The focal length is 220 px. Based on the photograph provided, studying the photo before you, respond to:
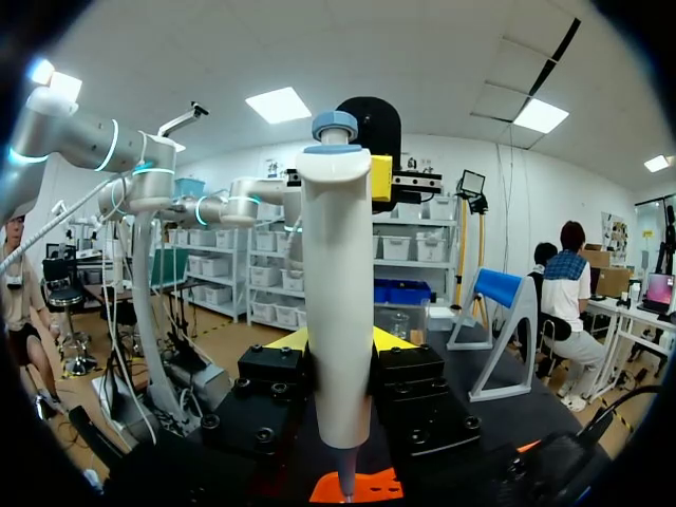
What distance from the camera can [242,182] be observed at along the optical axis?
75.1cm

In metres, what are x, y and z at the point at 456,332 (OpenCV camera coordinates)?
(0.360, 0.267, 0.602)

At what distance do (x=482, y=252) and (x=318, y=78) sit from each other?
242.5 cm

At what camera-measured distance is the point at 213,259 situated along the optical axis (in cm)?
285.5

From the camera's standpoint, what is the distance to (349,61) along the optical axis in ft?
4.730

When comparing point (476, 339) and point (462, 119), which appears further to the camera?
point (462, 119)

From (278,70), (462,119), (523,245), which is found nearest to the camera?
(278,70)

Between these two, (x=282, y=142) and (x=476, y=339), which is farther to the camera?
(x=282, y=142)

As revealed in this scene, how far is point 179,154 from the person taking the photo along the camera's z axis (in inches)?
124.69

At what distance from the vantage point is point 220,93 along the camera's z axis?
1741 millimetres

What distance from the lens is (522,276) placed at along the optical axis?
88.11 inches

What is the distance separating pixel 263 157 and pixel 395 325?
10.844 feet

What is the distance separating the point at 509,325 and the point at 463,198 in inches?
73.73

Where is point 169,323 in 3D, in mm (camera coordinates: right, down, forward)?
(-2123, 934, 2007)

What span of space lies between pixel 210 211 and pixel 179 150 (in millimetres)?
3587

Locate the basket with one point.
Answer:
(365, 488)

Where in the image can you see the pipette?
(338,296)

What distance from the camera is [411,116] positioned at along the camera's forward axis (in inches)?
88.13

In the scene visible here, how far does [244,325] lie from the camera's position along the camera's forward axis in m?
2.515
